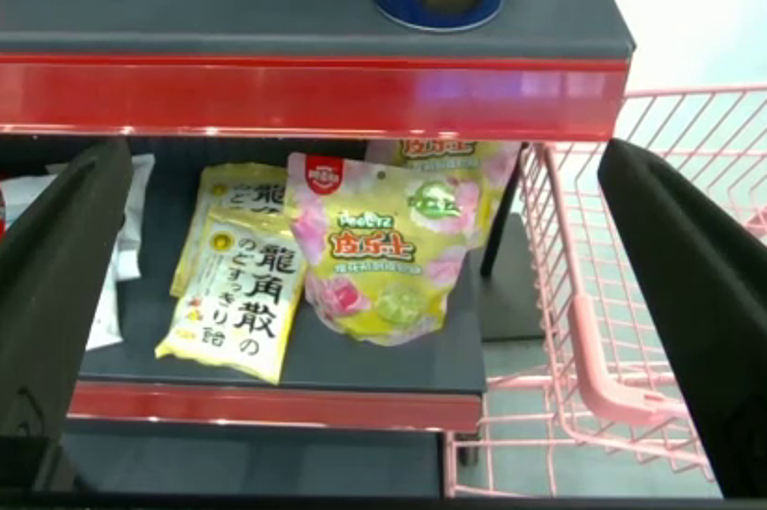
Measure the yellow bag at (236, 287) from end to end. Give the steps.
True span ~ 17.5 cm
Edge pixels: (217, 365), (255, 213)
Apparent span = sqrt((255 - 217)**2 + (365 - 213)**2) = 157 px
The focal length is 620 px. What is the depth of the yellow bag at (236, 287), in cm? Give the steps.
Distance = focal length * true span / apparent span = 620 * 17.5 / 157 = 69.1 cm
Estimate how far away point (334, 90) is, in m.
0.296
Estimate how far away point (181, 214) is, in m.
0.744
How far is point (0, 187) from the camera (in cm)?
70.1
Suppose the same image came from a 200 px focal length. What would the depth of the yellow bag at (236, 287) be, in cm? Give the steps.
Distance = focal length * true span / apparent span = 200 * 17.5 / 157 = 22.3 cm
